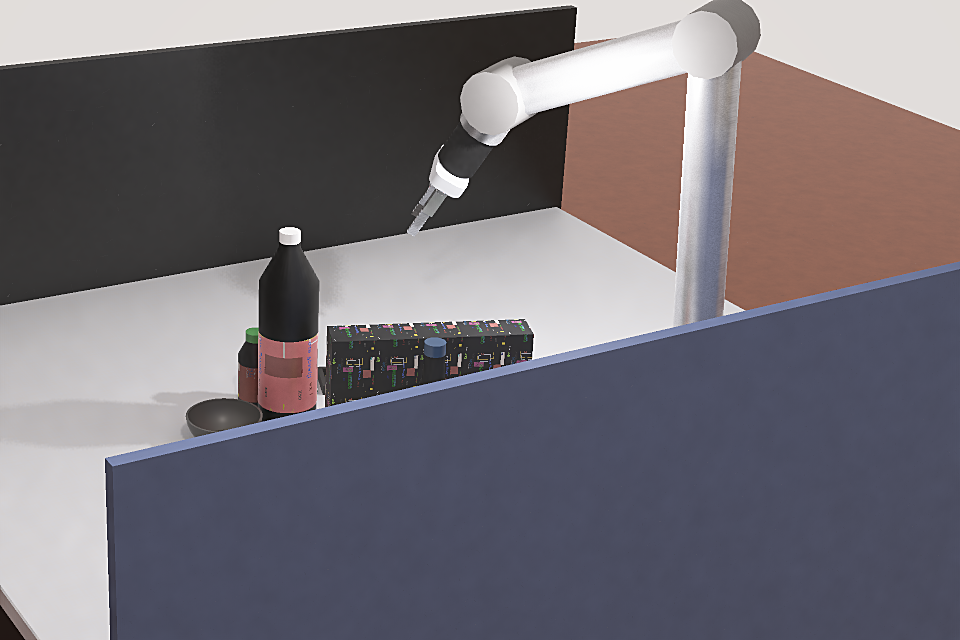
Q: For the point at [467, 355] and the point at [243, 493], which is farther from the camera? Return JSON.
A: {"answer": "point at [467, 355]"}
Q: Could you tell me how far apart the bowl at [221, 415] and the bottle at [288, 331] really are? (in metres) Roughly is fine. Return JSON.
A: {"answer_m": 0.2}
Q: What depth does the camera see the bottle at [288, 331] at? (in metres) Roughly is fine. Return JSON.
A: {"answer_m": 2.6}
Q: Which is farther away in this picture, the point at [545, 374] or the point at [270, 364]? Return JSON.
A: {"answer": "point at [270, 364]"}
